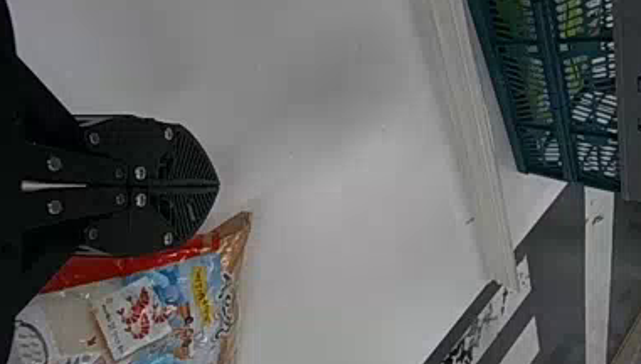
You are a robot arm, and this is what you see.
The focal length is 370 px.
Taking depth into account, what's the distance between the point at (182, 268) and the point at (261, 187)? approximately 8.3 cm
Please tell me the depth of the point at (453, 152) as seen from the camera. approximately 41.4 cm
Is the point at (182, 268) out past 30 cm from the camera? no
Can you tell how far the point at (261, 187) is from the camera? approximately 28.3 cm
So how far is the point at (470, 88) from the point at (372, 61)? approximately 10.9 cm
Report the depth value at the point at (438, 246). approximately 44.3 cm
